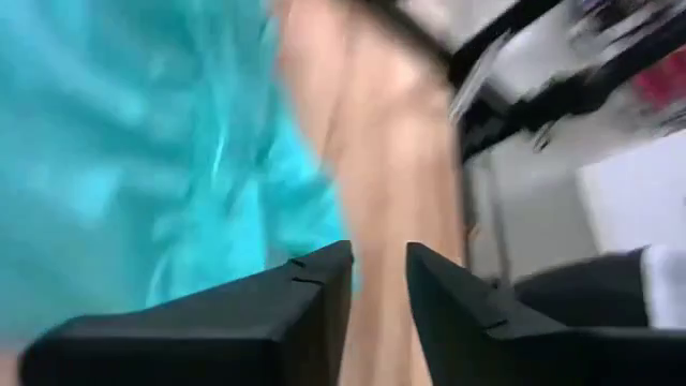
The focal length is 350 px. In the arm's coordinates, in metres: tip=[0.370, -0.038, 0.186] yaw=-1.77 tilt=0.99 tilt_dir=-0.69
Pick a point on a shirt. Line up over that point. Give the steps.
Shirt: at (130, 139)
Where the gripper would land: (205, 325)
Offset right in the picture ≈ -0.082 m
Offset up in the picture ≈ 0.127 m
Picture right, in the arm's axes = (cos(yaw), sin(yaw)) = (cos(-1.77), sin(-1.77)) = (-0.198, -0.980)
Picture up, in the arm's axes = (-sin(yaw), cos(yaw)) = (0.980, -0.198)
Move = offset right · picture right + offset up · picture up = -0.082 · (-0.198, -0.980) + 0.127 · (0.980, -0.198) = (0.141, 0.055) m
Goal = tip + move = (0.370, -0.038) + (0.141, 0.055) = (0.511, 0.017) m
Distance to move = √(0.141² + 0.055²) = 0.151 m
Lined up before the move (within 0.02 m)? 0.151 ≥ 0.02, so no
